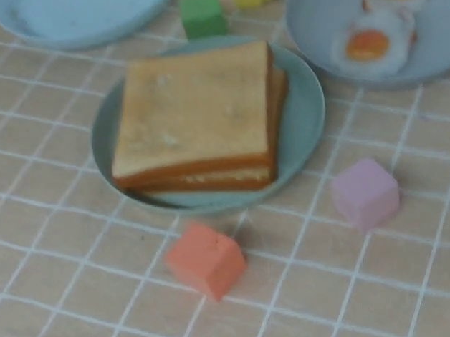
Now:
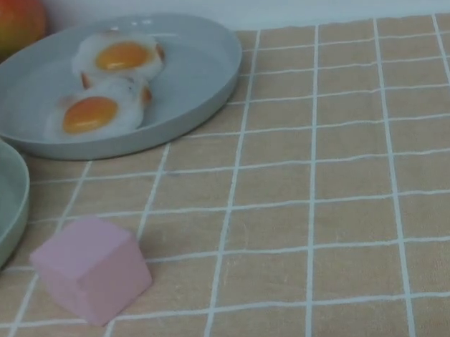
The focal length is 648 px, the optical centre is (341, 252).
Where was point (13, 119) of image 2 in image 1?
[308, 33]
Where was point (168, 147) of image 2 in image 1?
[420, 89]
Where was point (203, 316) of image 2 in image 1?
[430, 246]
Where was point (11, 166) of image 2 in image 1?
[309, 85]
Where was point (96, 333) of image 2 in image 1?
[359, 238]
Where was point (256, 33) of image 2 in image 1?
out of view
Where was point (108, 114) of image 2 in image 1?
[381, 50]
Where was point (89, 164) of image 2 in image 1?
[361, 91]
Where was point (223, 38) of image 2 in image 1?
out of view
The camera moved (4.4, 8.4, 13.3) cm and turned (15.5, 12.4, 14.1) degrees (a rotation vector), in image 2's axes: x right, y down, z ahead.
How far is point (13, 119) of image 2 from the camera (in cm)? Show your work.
In image 1: (308, 33)
Lens distortion: small
Without the rotation = (308, 33) rotated by (-15.5, -12.4, -14.1) degrees = (138, 242)
Shift in x = 138 − 13 = 125 px
Pixels from centre = 138 − 341 = -203 px
Depth = (focal length × move right − pixels from centre × move ahead) / shift = (648 × 4.4 − (-203) × 13.3) / 125 = (2851.2 − (-2699.9)) / 125 = 5551.1 / 125 = 44.4 cm
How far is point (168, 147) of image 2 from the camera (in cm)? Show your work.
In image 1: (420, 89)
Lens distortion: small
Without the rotation = (420, 89) rotated by (-15.5, -12.4, -14.1) degrees = (260, 270)
Shift in y = 270 − 147 = 123 px
Pixels from centre = 270 − 252 = 18 px
Depth = (focal length × move down − pixels from centre × move ahead) / shift = (648 × 8.4 − 18 × 13.3) / 123 = (5443.2 − 239.4) / 123 = 5203.8 / 123 = 42.3 cm
